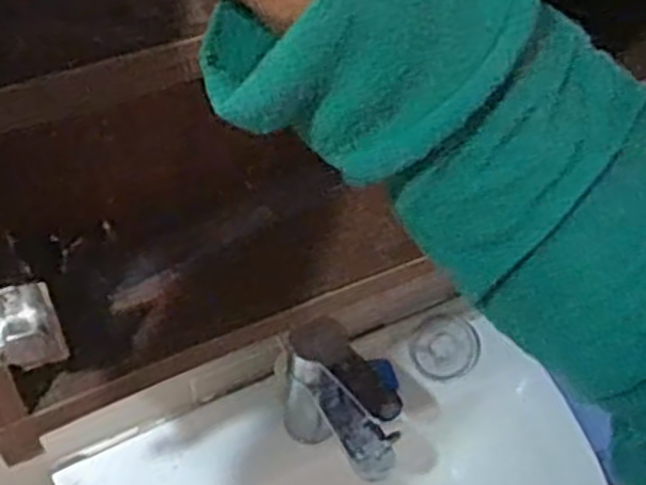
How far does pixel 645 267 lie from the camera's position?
0.907ft

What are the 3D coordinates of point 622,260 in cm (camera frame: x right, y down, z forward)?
(9.9, 0.6, 28.0)

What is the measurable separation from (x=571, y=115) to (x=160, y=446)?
621 millimetres

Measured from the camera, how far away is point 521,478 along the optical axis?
832 mm

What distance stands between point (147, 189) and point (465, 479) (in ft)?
1.596

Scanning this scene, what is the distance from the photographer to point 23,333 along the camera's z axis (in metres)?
0.398

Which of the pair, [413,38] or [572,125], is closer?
[413,38]

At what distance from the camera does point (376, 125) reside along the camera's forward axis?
9.08 inches

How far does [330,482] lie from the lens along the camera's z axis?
0.866 m

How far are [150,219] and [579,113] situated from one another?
1.162 feet

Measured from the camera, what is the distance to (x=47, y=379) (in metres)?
0.472

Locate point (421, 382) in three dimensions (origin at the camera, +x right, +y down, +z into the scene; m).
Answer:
(0.096, 0.136, 0.817)

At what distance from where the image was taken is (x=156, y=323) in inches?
19.79

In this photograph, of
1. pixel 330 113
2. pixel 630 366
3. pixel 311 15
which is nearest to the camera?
pixel 311 15

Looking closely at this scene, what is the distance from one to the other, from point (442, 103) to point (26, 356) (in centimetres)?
26.6

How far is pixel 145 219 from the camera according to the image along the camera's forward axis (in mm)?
548

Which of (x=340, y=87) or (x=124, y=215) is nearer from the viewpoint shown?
(x=340, y=87)

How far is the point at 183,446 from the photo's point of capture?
2.557 feet

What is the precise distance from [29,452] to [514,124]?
0.362m

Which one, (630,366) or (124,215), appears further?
(124,215)

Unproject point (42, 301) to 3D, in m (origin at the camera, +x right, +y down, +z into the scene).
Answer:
(-0.131, 0.028, 0.399)

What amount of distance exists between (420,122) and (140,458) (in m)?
0.623

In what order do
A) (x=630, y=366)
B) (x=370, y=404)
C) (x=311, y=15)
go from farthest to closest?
(x=370, y=404) → (x=630, y=366) → (x=311, y=15)
